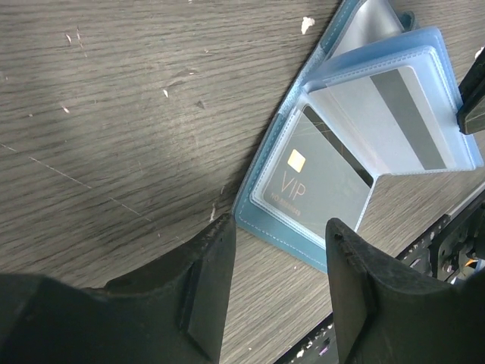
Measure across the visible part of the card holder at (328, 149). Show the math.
Real span ≈ 13.2 cm
Edge pixels: (303, 260), (440, 35)
Span in the image = √((440 - 303)² + (260 - 35)²) = 263 px
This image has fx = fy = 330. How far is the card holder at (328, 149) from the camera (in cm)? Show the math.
Depth = focal length × real span / span in the image = 330 × 13.2 / 263 = 16.6 cm
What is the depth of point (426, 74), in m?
0.139
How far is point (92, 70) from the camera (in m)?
0.109
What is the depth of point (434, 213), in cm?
32.1
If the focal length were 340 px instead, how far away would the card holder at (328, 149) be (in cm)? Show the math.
Depth = focal length × real span / span in the image = 340 × 13.2 / 263 = 17.1 cm
